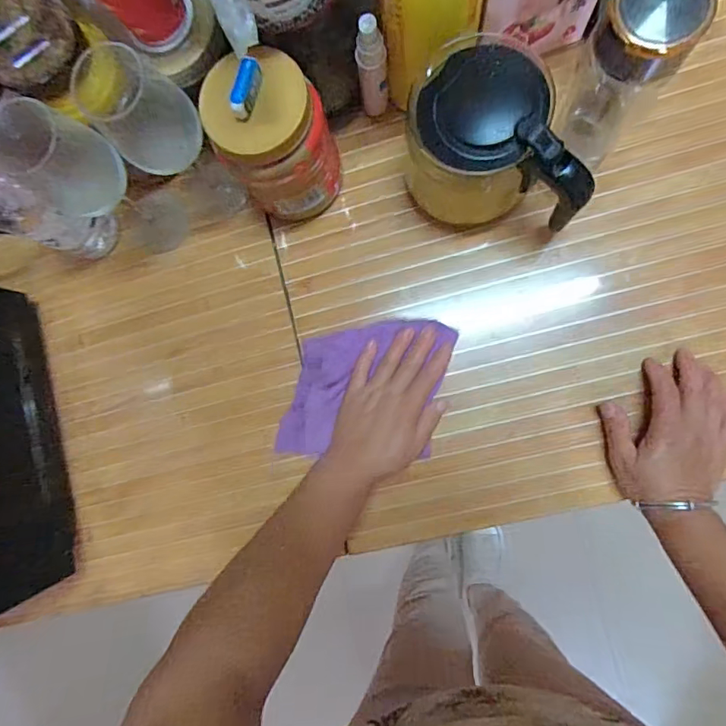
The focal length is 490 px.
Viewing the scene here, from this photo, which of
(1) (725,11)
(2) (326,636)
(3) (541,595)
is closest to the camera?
(1) (725,11)

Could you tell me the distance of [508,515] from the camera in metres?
0.515

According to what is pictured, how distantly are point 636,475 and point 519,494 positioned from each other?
110 millimetres

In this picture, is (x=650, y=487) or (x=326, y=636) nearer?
(x=650, y=487)

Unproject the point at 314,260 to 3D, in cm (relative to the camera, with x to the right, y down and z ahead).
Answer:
(-5.4, -11.5, 55.3)

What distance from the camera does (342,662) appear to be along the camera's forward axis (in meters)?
1.282

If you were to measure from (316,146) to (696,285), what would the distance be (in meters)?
0.397

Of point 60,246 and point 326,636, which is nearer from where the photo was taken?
point 60,246

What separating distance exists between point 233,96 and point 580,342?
390mm

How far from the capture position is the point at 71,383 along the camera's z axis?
565 millimetres

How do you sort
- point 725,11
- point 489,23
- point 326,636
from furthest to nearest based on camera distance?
point 326,636
point 725,11
point 489,23

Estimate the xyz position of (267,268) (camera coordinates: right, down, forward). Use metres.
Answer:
(-0.109, -0.108, 0.564)

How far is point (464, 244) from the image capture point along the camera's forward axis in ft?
1.730

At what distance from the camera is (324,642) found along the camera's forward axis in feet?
4.226

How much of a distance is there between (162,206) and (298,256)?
16.9 centimetres

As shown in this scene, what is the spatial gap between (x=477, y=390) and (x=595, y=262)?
6.73 inches

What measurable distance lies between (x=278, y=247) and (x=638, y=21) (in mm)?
364

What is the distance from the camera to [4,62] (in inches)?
14.79

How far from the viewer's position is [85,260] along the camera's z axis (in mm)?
560

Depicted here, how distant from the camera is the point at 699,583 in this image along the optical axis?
15.96 inches

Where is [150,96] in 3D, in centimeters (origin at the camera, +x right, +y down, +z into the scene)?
(-17.6, -22.1, 40.9)

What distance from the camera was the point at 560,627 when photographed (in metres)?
1.084

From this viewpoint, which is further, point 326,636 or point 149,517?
point 326,636
